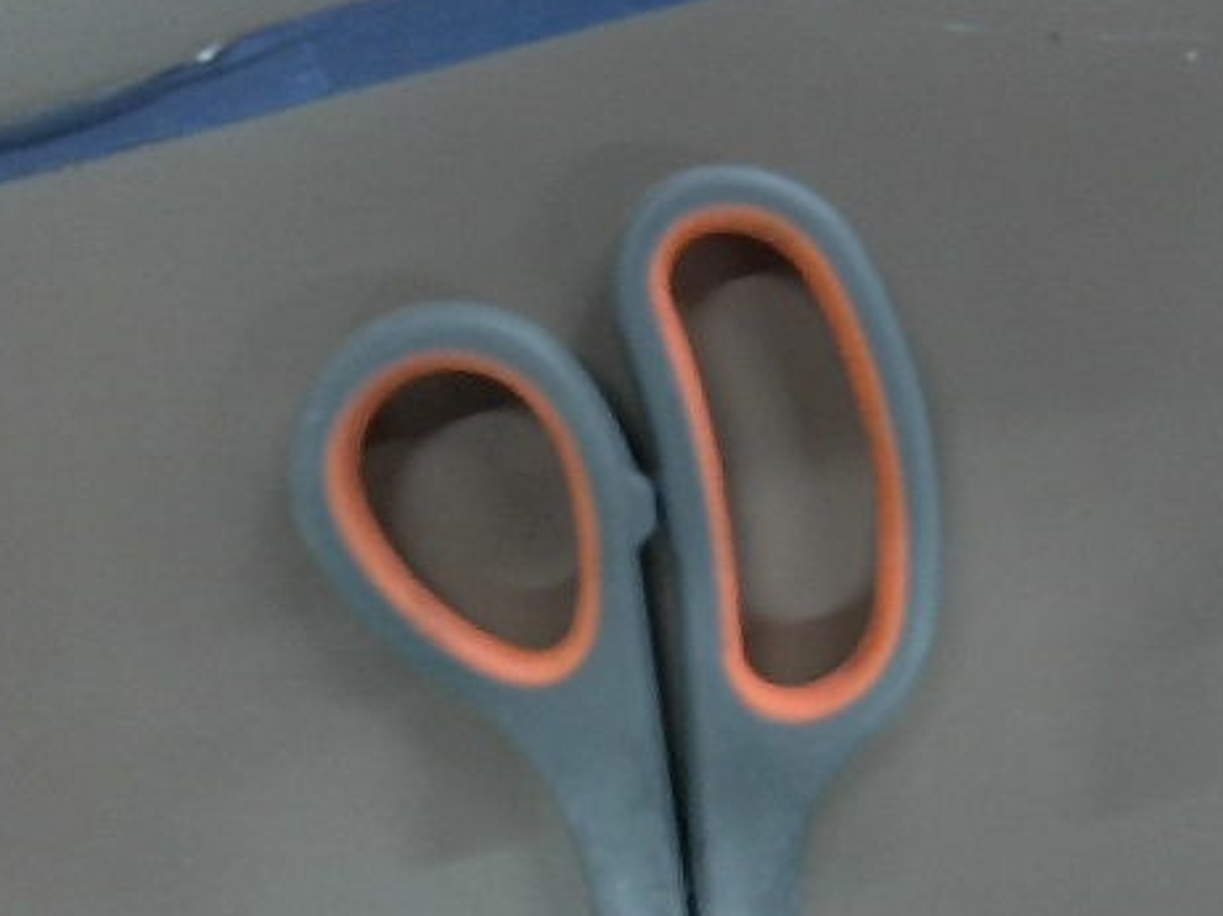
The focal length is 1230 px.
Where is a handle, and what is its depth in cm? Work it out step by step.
Position in the image: (769, 745)
Edge pixels: (679, 590), (939, 556)
Span in pixels = √((939 - 679)² + (590 - 556)²) = 262 px
True span ≈ 3.5 cm
Depth = focal length · true span / span in pixels = 1230 · 3.5 / 262 = 16.4 cm
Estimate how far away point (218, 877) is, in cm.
16.6
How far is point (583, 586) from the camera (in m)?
0.157
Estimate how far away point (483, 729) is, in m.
0.165
